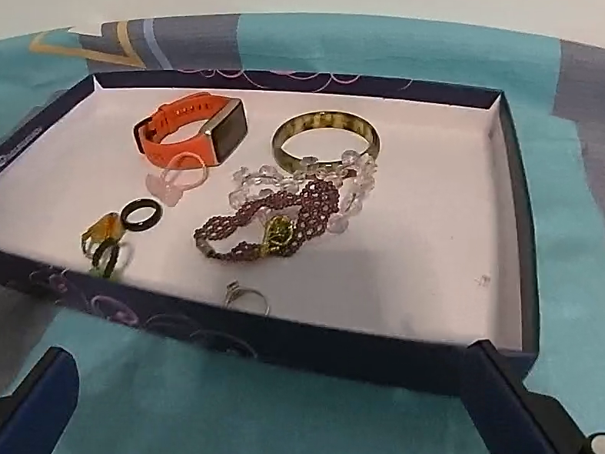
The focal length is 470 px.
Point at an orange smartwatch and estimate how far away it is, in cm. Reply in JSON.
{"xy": [223, 115], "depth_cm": 26.7}
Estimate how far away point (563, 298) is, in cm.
17.2
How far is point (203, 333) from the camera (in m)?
0.168
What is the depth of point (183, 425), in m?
0.154
